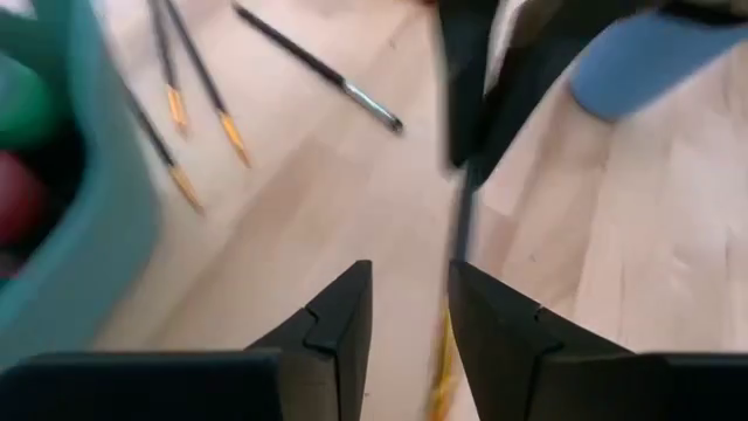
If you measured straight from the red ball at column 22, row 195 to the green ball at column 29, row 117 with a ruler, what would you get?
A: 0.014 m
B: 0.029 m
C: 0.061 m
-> B
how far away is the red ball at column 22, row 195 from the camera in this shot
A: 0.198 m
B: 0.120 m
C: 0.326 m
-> B
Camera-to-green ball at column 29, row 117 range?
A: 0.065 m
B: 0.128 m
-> B
